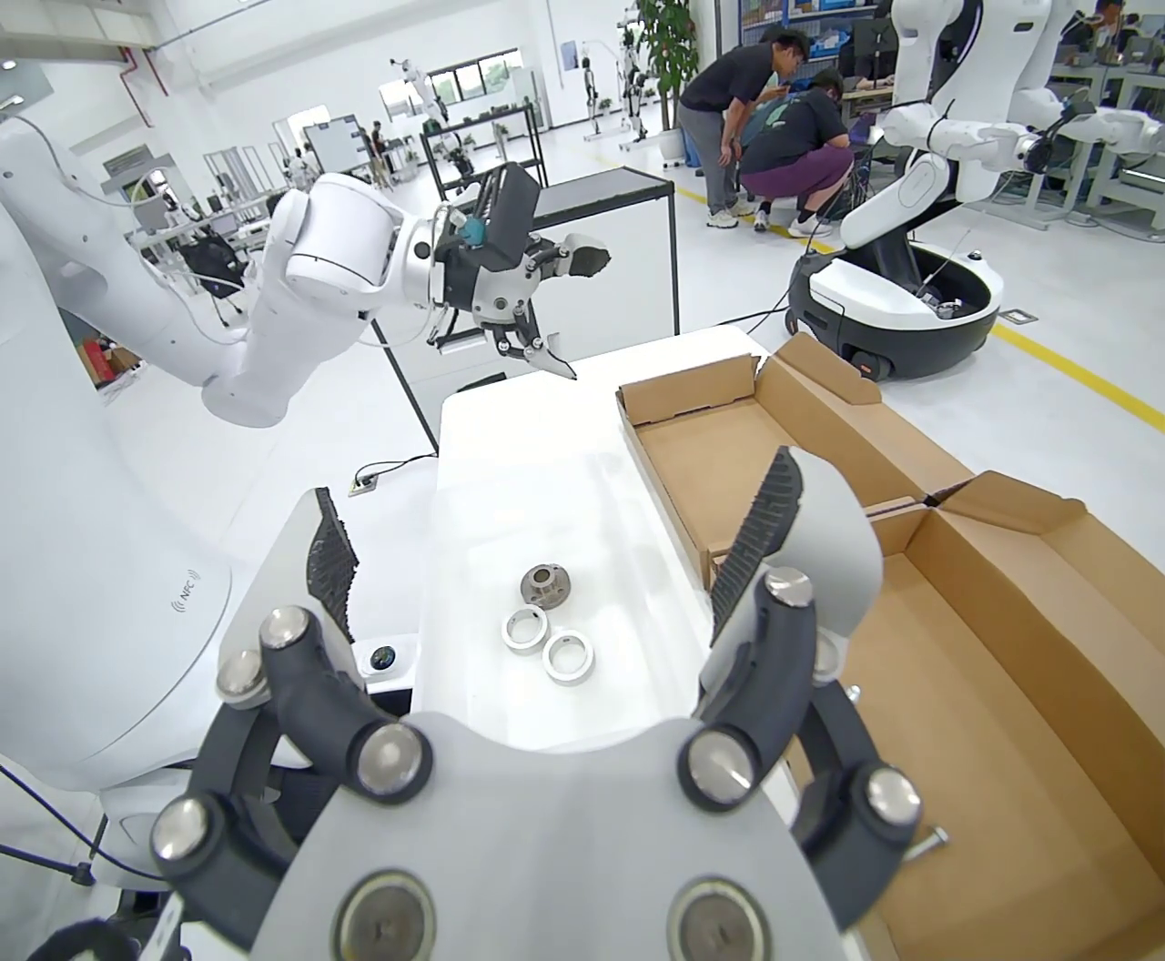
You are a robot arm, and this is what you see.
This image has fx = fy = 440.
Which one is less deep in the scene, the bolt near 924,844 or the flange near 547,585?
Answer: The bolt, it seems.
The flange near 547,585: how wide? Use mm. Roughly is fine.
Answer: That'd be about 53 millimetres.
